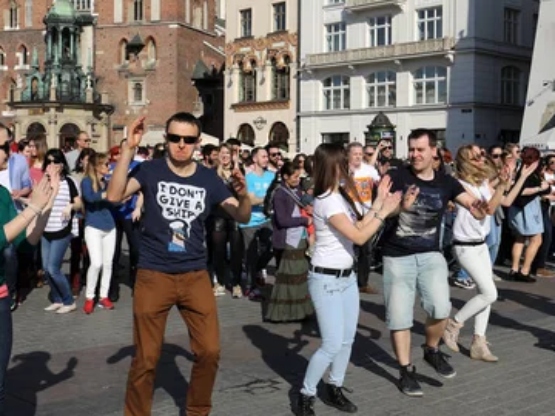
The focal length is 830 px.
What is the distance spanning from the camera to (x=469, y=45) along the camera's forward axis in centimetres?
3645

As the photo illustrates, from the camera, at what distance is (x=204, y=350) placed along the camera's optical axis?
498cm

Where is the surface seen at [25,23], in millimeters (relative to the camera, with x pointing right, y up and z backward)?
(-18342, 13422, -60166)

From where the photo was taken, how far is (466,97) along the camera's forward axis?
36.8 m

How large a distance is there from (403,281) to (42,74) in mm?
51853

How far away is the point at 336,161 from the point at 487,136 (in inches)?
1298

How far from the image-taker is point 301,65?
142 ft

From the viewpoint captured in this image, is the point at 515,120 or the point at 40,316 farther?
the point at 515,120

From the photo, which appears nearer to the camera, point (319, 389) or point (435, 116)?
point (319, 389)

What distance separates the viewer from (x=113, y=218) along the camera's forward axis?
409 inches

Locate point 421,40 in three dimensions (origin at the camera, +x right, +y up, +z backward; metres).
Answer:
(6.69, 7.76, -37.84)

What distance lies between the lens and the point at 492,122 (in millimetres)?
37256

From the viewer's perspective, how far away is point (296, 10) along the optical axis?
4405 centimetres

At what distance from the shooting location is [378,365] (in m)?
7.22

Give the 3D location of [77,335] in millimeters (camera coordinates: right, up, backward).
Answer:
(-2030, -1291, -8542)

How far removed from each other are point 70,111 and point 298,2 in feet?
58.5

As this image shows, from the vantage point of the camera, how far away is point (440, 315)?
21.7 feet

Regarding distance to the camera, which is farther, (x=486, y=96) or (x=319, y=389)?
(x=486, y=96)

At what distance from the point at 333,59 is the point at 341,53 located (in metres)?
0.56

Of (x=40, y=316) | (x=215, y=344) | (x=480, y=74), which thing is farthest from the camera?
(x=480, y=74)

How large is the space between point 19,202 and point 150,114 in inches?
1806

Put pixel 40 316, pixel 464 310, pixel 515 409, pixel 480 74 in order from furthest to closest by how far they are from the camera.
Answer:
pixel 480 74 → pixel 40 316 → pixel 464 310 → pixel 515 409

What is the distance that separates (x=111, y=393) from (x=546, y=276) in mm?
8862
